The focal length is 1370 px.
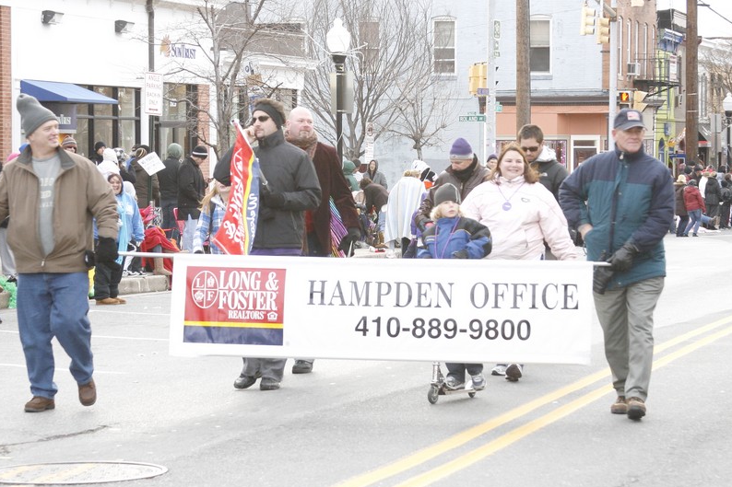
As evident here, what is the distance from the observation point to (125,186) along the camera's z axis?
16.9 m

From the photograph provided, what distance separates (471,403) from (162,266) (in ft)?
34.0

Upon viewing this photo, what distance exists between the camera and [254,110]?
32.8 ft

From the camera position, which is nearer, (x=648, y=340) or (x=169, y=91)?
(x=648, y=340)

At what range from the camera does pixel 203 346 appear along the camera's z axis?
9.19m

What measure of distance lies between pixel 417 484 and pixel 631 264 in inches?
101

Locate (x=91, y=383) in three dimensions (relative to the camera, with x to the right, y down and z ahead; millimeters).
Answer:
(-1837, 938, 9222)

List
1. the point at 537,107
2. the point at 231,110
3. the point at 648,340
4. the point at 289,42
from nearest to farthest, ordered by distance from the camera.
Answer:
1. the point at 648,340
2. the point at 231,110
3. the point at 289,42
4. the point at 537,107

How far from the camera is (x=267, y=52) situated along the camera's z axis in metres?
35.9

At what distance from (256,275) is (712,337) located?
568cm

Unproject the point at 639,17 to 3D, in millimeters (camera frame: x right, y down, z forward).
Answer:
(11149, -9214, 55640)

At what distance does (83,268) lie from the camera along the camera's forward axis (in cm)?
908

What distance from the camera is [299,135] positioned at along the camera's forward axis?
35.4ft

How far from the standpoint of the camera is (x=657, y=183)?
29.0ft

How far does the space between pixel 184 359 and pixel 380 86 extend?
28.7 m

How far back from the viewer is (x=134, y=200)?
17.0 meters

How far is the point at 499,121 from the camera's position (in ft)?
163

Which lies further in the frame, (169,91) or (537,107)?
(537,107)

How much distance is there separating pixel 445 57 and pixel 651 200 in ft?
135

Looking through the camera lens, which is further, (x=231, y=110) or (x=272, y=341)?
(x=231, y=110)

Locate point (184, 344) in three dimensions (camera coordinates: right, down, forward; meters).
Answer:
(-1.21, 0.68, 9.22)

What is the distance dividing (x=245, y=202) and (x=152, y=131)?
20.6m

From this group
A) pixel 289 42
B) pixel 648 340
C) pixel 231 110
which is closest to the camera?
pixel 648 340
